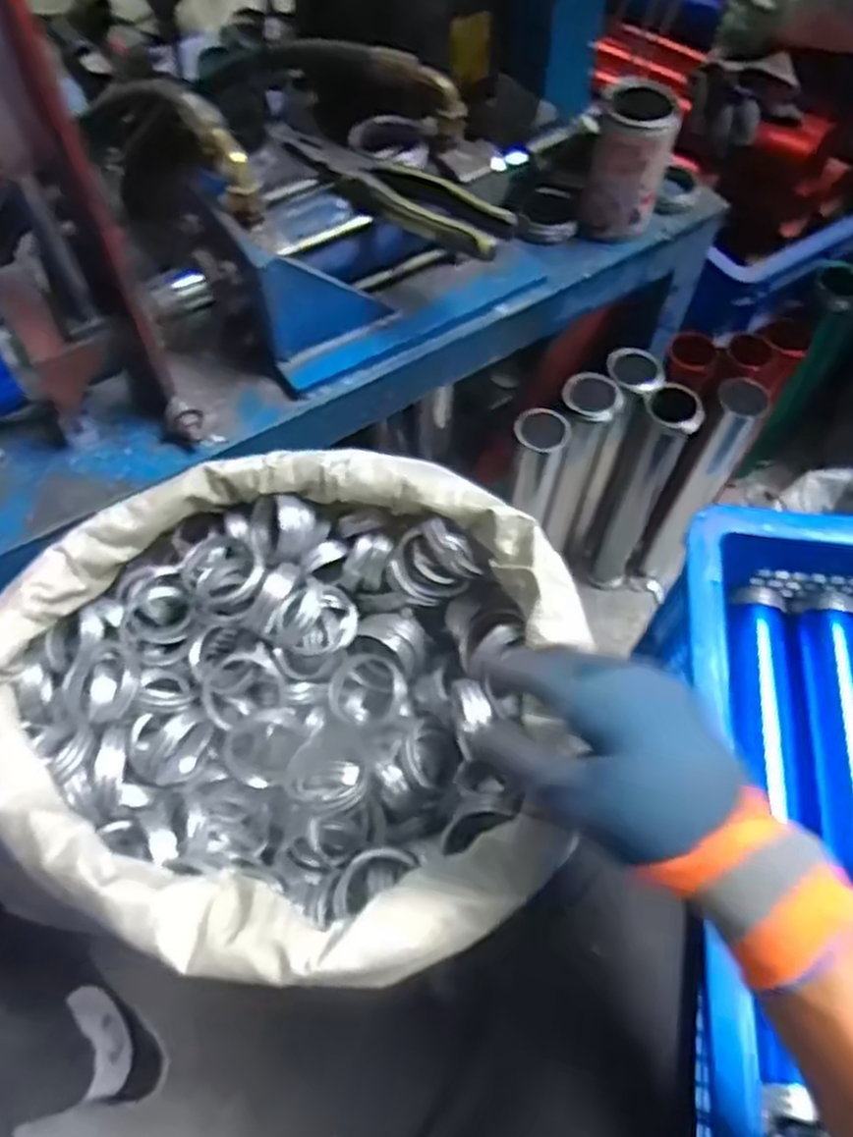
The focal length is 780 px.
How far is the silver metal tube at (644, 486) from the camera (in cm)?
97.0
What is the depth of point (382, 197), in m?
0.583
